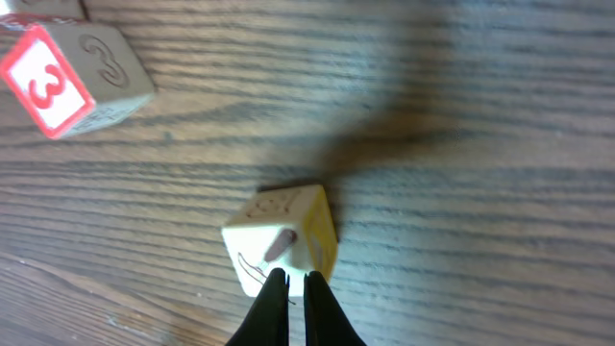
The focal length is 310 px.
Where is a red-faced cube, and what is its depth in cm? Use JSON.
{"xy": [73, 73], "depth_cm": 10.0}
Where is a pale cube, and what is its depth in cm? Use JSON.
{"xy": [279, 234], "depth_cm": 9.7}
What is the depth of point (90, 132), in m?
0.15
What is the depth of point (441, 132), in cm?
10.4
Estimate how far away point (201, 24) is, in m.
0.11
